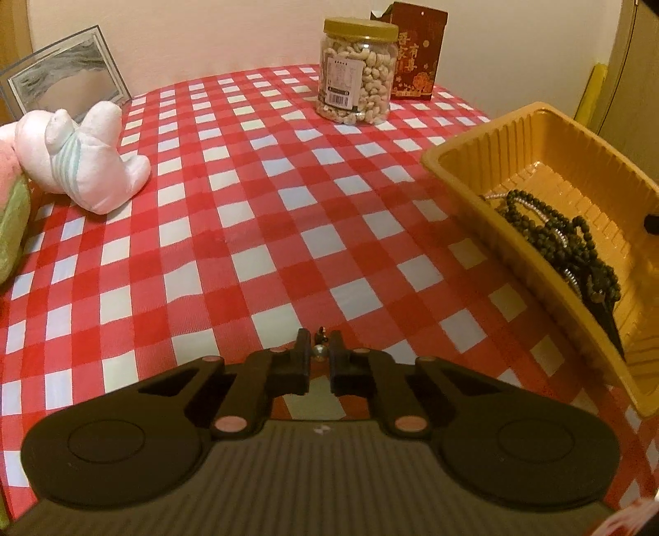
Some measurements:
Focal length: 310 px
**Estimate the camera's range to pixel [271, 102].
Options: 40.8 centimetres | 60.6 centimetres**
40.8 centimetres

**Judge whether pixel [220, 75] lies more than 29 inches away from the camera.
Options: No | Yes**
No

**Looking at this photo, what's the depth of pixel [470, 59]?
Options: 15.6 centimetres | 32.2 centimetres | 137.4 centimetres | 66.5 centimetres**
66.5 centimetres

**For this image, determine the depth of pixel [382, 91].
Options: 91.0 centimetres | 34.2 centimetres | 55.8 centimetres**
34.2 centimetres

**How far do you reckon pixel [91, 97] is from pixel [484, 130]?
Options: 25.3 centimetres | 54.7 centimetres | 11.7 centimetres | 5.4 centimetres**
54.7 centimetres

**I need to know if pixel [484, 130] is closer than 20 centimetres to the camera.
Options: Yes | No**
No

